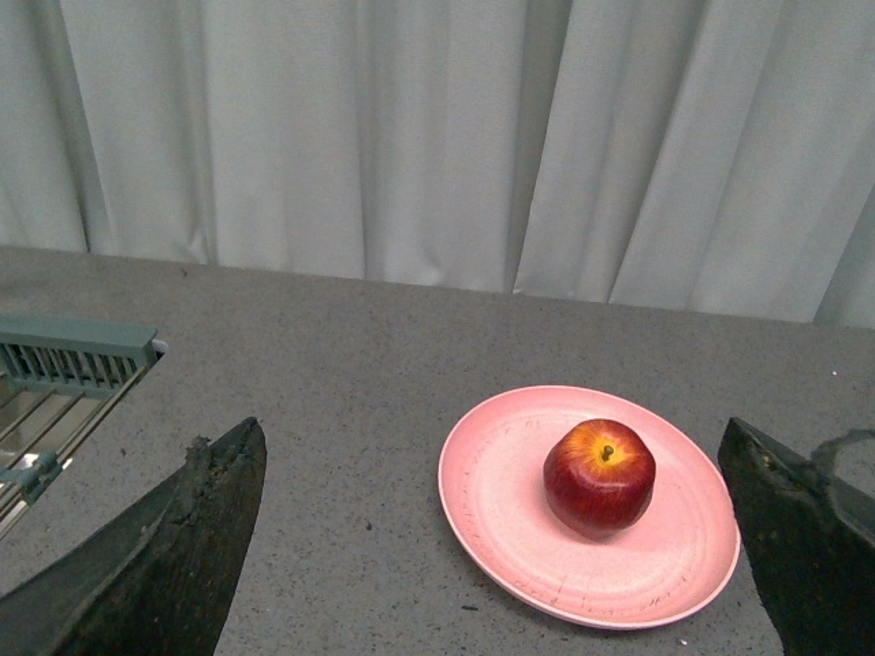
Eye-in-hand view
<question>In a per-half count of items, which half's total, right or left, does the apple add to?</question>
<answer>right</answer>
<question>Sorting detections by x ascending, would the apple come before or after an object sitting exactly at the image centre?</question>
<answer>after</answer>
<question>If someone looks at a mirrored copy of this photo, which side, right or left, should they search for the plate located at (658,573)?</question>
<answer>left</answer>
